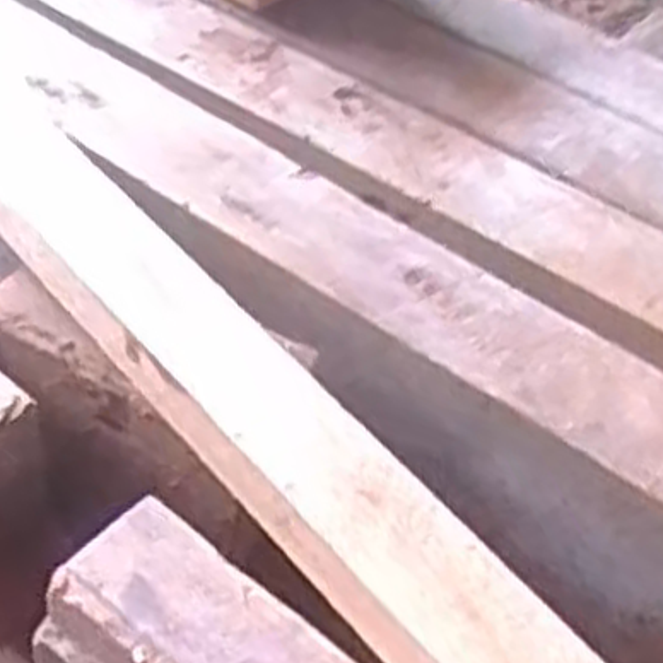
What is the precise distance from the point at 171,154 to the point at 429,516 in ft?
0.670

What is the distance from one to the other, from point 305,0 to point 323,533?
0.998 ft

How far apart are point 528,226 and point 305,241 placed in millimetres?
90

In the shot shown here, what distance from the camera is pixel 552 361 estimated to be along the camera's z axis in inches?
18.33

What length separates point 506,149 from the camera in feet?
1.794

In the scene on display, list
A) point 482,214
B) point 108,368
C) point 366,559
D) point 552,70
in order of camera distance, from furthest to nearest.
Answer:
point 552,70, point 482,214, point 108,368, point 366,559

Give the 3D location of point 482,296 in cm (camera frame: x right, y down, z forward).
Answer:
(5.6, -1.3, 48.6)

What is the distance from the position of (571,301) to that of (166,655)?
215mm

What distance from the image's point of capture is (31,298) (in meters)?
0.479

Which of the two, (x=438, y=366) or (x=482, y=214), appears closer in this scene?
(x=438, y=366)

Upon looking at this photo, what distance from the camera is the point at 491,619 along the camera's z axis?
1.211ft

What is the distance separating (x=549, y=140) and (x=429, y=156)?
0.178 ft

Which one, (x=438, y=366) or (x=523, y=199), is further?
(x=523, y=199)

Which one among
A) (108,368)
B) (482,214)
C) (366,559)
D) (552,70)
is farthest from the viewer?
(552,70)

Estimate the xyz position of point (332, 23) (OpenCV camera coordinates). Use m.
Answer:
(0.000, -0.142, 0.590)

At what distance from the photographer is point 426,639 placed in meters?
0.360

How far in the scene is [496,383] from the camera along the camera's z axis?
0.461 metres

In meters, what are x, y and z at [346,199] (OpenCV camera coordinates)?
(0.006, -0.053, 0.517)

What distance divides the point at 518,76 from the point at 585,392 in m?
0.188

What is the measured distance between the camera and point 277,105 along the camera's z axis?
55.0cm

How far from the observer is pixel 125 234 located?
48.7 centimetres

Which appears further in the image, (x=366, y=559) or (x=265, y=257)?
(x=265, y=257)

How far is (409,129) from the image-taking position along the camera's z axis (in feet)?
1.809
